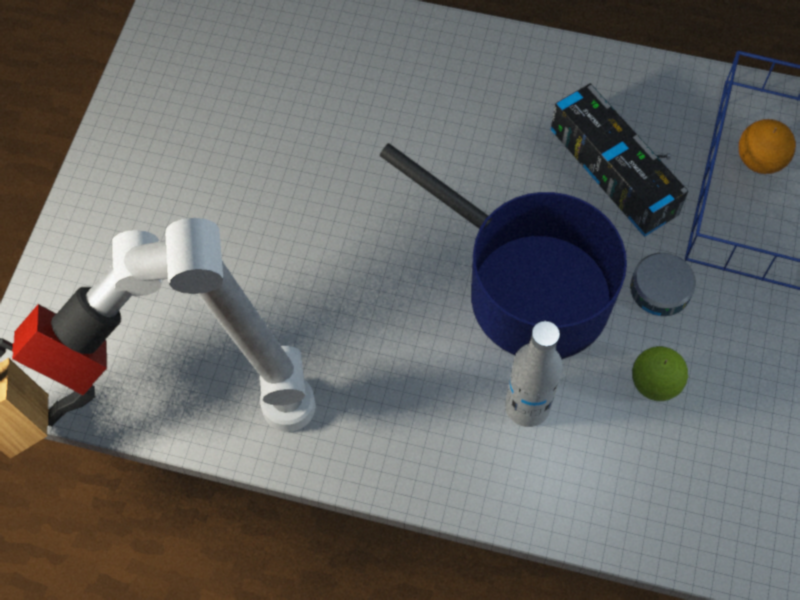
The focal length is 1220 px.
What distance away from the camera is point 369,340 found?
1.66 metres

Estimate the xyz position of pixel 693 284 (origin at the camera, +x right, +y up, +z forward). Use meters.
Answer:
(0.398, 0.021, 1.659)

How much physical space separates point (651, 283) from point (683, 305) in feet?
0.17

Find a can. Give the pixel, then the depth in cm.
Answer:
(662, 284), 165.9 cm

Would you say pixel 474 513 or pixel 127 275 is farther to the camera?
pixel 474 513

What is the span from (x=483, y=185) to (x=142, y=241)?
56.7cm

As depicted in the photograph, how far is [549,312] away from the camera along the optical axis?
5.495 feet

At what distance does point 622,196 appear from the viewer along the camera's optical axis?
1.72 metres

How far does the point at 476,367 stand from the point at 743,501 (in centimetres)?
38.4

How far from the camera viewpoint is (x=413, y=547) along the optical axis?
85.34 inches

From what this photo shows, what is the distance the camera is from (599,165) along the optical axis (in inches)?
68.22

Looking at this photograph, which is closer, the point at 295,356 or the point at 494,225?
the point at 295,356

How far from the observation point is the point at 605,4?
106.29 inches

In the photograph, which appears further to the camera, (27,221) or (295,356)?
(27,221)

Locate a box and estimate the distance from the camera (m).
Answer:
(618,159), 1.707 m

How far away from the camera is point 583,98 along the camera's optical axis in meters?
1.75

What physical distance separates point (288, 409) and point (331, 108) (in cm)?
50.2

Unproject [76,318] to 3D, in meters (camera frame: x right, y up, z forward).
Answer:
(-0.373, -0.021, 1.408)

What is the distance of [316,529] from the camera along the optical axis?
85.93 inches
